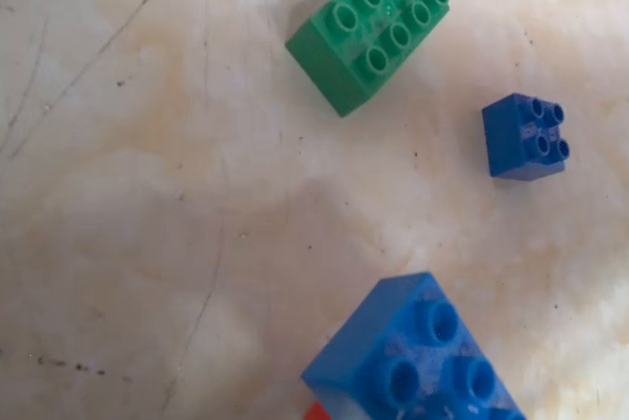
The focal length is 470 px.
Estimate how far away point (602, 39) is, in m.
0.311
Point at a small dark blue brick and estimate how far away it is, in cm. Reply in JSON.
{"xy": [524, 136], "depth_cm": 20.7}
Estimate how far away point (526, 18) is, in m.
0.260
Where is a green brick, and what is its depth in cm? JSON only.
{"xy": [367, 25], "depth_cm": 16.3}
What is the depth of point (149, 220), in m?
0.128
